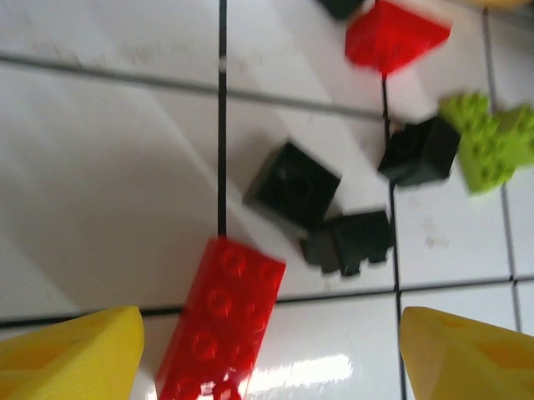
If a laser pointer held at the red wedge near (392,33) put its dot on the long red brick near (221,321), in which direction across the image was it shining, right or left?
left

Which horizontal direction in the image must a gripper holding the long red brick near (221,321) go to deliver it to the red wedge near (392,33), left or right?
right

For a loop over y counting up from 0 in top-left-origin pixel coordinates, which is reached first, the red wedge near (392,33) or the long red brick near (221,321)?
the red wedge

